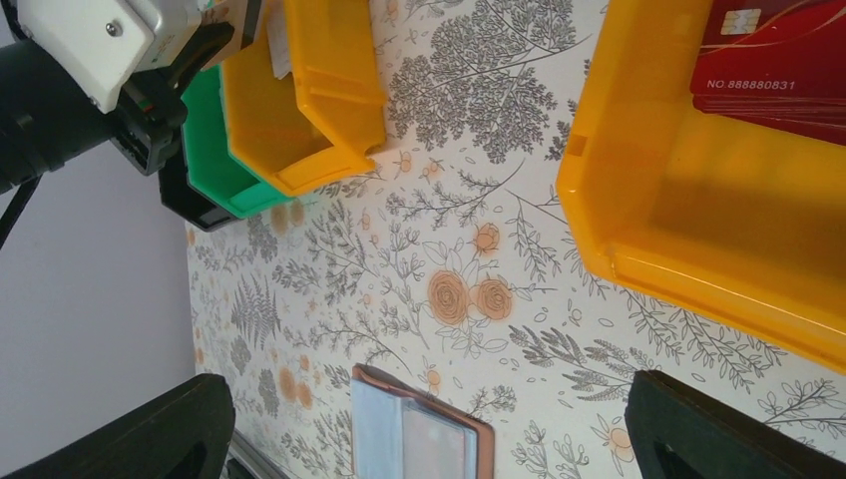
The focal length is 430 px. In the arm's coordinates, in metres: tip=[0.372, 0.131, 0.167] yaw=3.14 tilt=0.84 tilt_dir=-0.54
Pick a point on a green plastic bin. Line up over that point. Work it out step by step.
Green plastic bin: at (221, 179)
Spot straight below the gripper: (663, 298)
Gap right in the picture ≈ -0.417 m
Gap up in the picture ≈ 0.087 m
Picture right, in the arm's axes = (cos(yaw), sin(yaw)) = (cos(3.14), sin(3.14)) = (-1.000, 0.002)
Picture up, in the arm's axes = (-sin(yaw), cos(yaw)) = (-0.002, -1.000)
Move = gap right · picture right + gap up · picture up = -0.417 · (-1.000, 0.002) + 0.087 · (-0.002, -1.000) = (0.417, -0.088) m
Goal = tip + move = (0.372, 0.131) + (0.417, -0.088) = (0.789, 0.043) m
Distance to move = √(0.417² + (-0.088)²) = 0.426 m
Lined up to begin with (within 0.02 m)? 0.426 ≥ 0.02, so no
